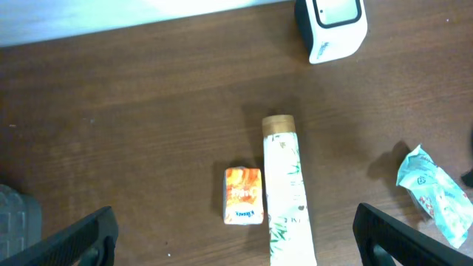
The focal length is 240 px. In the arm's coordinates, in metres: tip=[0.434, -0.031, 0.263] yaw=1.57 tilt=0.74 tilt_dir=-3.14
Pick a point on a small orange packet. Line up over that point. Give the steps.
Small orange packet: at (244, 211)
Where the gripper would land: (236, 208)
Offset right in the image ≈ 0.010 m
Offset up in the image ≈ -0.004 m
Image right, in the arm's axes = (cos(yaw), sin(yaw)) = (cos(1.57), sin(1.57)) = (0.001, 1.000)
Image up, in the arm's axes = (-sin(yaw), cos(yaw)) = (-1.000, 0.001)
Move = offset right × image right + offset up × image up = 0.010 × (0.001, 1.000) + (-0.004) × (-1.000, 0.001) = (0.004, 0.010) m
New position = tip + move = (0.434, -0.031) + (0.004, 0.010) = (0.438, -0.021) m
Length of the move = √(0.004² + 0.010²) = 0.011 m
Lined up before the move (within 0.02 m)? 0.011 < 0.02, so yes
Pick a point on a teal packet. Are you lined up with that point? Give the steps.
Teal packet: at (436, 191)
Where the gripper would land: (236, 208)
Offset right in the image ≈ 0.262 m
Offset up in the image ≈ 0.022 m
Image right, in the arm's axes = (cos(yaw), sin(yaw)) = (cos(1.57), sin(1.57)) = (0.001, 1.000)
Image up, in the arm's axes = (-sin(yaw), cos(yaw)) = (-1.000, 0.001)
Move = offset right × image right + offset up × image up = 0.262 × (0.001, 1.000) + 0.022 × (-1.000, 0.001) = (-0.022, 0.262) m
New position = tip + move = (0.434, -0.031) + (-0.022, 0.262) = (0.412, 0.231) m
Length of the move = √((-0.022)² + 0.262²) = 0.263 m
Lined up (within 0.02 m)? 0.263 ≥ 0.02, so no
